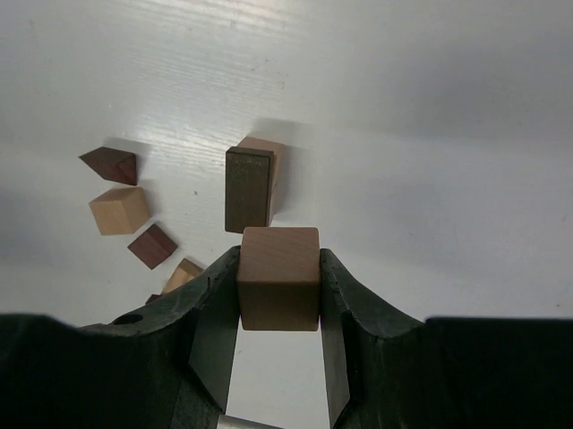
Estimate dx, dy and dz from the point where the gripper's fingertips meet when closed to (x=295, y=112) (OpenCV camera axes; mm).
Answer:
(6, -91, 104)

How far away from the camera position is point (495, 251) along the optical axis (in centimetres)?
28.2

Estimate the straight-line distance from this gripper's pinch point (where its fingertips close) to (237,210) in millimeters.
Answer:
102

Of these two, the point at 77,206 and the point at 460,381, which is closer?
the point at 460,381

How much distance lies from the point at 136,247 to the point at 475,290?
295 mm

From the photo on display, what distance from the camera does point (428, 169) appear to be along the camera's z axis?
10.22 inches

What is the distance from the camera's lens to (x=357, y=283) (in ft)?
0.336

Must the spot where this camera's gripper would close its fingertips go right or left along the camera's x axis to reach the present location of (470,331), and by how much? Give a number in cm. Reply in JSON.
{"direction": "right", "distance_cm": 2.2}

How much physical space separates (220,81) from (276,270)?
0.578 ft

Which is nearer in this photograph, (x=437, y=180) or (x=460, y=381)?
(x=460, y=381)

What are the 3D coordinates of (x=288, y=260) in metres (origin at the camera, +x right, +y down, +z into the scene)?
(-0.002, 0.017, 0.127)

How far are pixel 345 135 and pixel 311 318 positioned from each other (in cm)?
16.2

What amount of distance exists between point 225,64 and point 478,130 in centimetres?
18.3

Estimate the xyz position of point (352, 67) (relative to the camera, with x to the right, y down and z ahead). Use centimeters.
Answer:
(4.0, -9.8, 23.6)

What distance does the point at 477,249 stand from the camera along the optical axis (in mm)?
283

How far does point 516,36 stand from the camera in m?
0.217

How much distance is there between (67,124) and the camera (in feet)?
0.906

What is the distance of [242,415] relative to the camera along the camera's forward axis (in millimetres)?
407

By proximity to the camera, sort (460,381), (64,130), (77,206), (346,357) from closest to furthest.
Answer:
(460,381) → (346,357) → (64,130) → (77,206)

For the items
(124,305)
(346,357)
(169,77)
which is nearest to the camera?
(346,357)

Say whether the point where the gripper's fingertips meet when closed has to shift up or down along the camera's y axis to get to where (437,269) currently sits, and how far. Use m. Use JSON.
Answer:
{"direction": "down", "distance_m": 0.029}

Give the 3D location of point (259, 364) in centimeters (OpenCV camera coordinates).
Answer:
(-3.6, 16.0, 36.8)

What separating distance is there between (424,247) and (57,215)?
0.324 m

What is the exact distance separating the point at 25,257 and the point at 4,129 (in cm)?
12.9

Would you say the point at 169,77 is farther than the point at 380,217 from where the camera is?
No

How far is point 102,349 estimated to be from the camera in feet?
0.143

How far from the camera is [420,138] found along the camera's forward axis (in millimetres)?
251
